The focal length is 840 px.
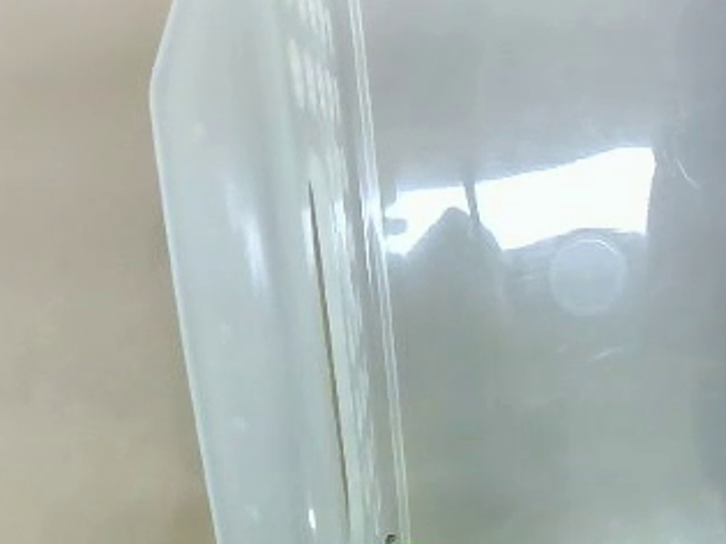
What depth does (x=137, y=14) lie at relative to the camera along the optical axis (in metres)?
0.157

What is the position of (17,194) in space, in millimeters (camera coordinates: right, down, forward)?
(-72, -17, 165)

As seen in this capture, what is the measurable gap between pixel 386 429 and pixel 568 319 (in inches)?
1.73

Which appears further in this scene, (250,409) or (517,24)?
(517,24)

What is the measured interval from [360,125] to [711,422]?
0.099m

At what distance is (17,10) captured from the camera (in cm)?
15.8

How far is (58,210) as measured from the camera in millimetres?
165

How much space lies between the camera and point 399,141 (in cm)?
16.0

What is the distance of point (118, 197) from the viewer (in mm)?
164

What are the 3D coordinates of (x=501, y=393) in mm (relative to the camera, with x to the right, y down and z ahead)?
(29, 25, 171)

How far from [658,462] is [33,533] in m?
0.145

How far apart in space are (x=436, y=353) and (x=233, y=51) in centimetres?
10.1

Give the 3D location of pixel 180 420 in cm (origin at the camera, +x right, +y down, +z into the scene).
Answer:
(-3.9, 3.1, 17.3)

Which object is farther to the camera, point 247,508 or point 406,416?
point 406,416

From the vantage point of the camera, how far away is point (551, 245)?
164 mm

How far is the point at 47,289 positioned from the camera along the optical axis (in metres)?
0.168

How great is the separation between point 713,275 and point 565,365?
0.037 metres

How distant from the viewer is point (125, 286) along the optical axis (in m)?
0.168

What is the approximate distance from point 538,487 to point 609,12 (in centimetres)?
10.0

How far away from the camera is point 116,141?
0.532 feet

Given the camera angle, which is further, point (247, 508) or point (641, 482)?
point (641, 482)
